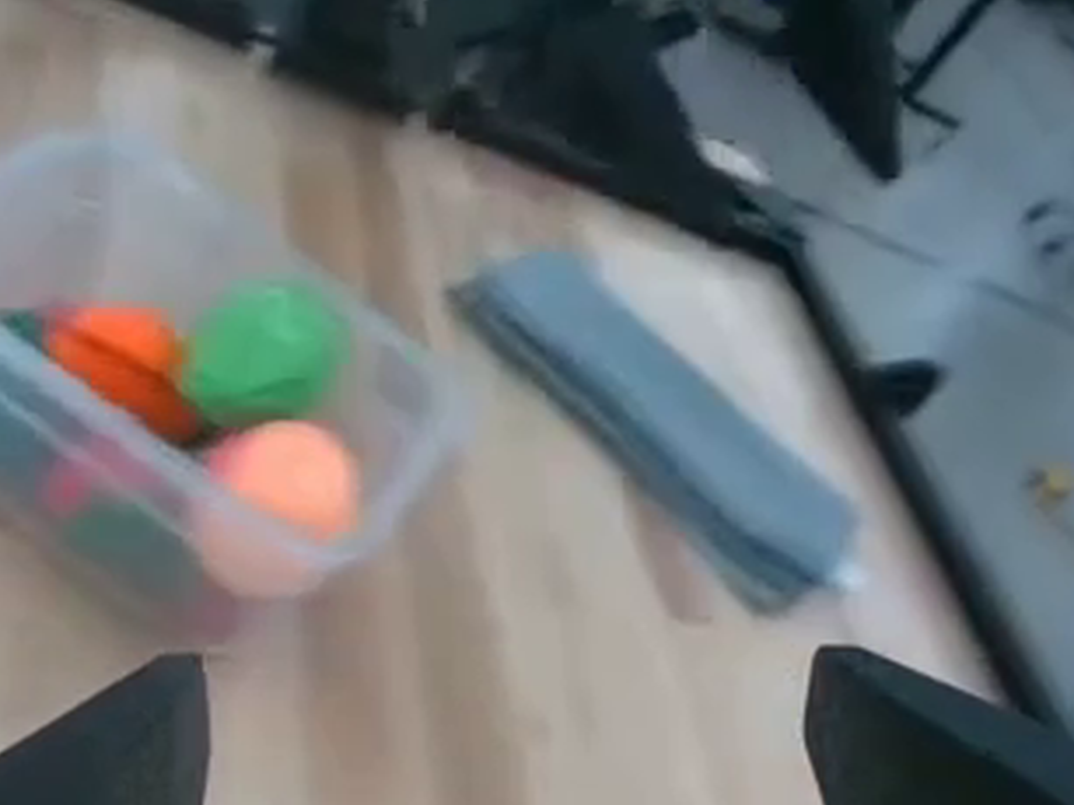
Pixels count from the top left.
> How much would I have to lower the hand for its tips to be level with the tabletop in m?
0.231 m.
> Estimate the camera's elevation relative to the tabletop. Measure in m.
0.309 m.
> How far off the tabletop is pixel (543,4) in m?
0.206 m.
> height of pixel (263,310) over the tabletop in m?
0.089 m.
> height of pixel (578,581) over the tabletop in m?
0.000 m.
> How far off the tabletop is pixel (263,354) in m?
0.085 m.
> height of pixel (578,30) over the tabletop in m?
0.206 m.
